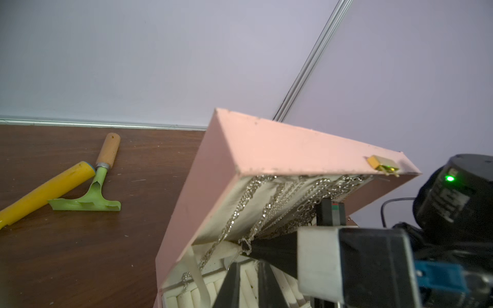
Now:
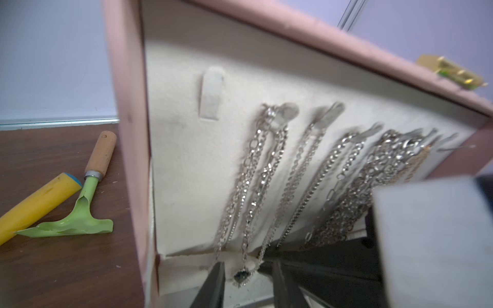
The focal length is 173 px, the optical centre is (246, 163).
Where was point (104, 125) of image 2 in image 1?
[107, 128]
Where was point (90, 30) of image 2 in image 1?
[110, 54]
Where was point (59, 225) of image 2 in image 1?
[78, 201]
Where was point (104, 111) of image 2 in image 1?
[107, 117]
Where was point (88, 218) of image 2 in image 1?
[100, 198]
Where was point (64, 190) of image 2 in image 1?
[83, 174]
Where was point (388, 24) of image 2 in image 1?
[335, 75]
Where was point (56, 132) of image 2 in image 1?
[65, 130]
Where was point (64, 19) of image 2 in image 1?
[92, 44]
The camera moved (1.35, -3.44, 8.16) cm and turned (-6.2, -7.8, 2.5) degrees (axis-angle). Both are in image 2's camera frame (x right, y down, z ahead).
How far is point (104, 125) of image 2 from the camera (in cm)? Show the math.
Same point in image 1: (107, 128)
Lens distortion: small
With the camera's turn undone = (107, 128) rotated by (6.2, 7.8, -2.5) degrees = (138, 118)
Shift in x = 138 - 104 = 34 px
Pixels from centre = 138 - 246 = -108 px
Depth = (focal length * move right - pixels from centre * move ahead) / shift = (173 * 1.35 - (-108) * 8.16) / 34 = (233.55 - (-881.28)) / 34 = 1114.83 / 34 = 32.8 cm
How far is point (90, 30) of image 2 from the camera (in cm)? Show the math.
Same point in image 1: (110, 54)
Lens distortion: small, but non-square pixels can throw off triangulation
Depth by eye ~ 27.0 cm
